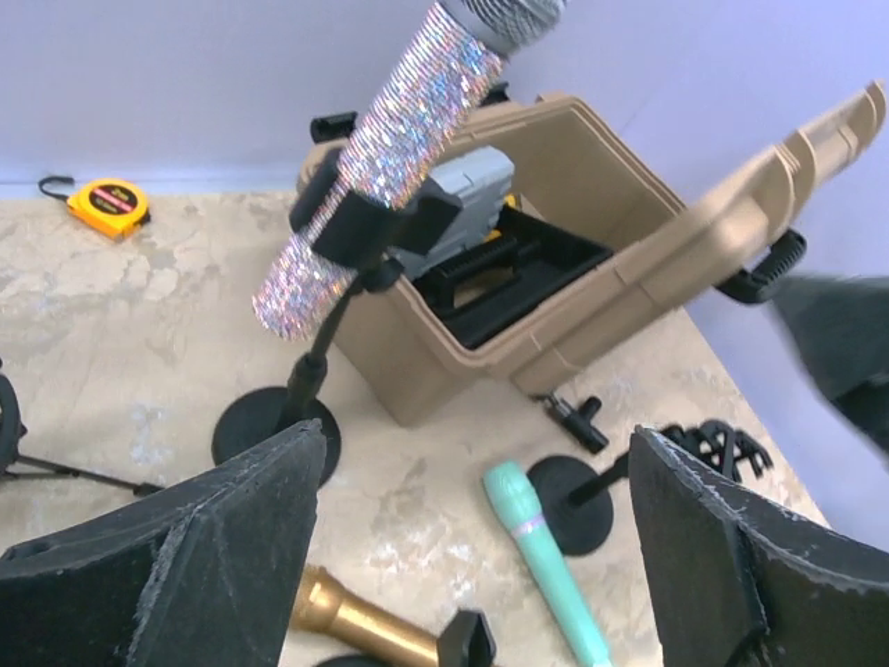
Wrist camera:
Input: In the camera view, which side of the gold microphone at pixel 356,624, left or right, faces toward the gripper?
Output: Right.
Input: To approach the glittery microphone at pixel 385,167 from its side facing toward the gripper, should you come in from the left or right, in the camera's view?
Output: Right.
